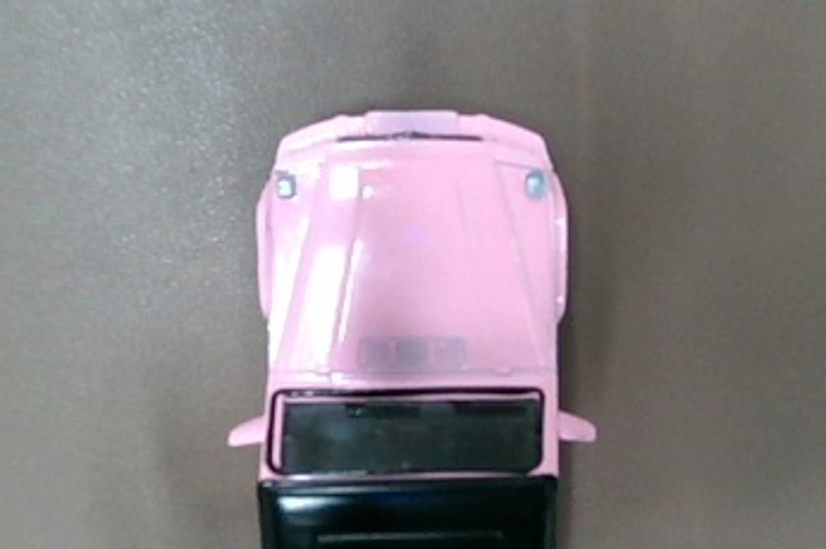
The width of the pink jeep toy near (411, 230) is 2in.
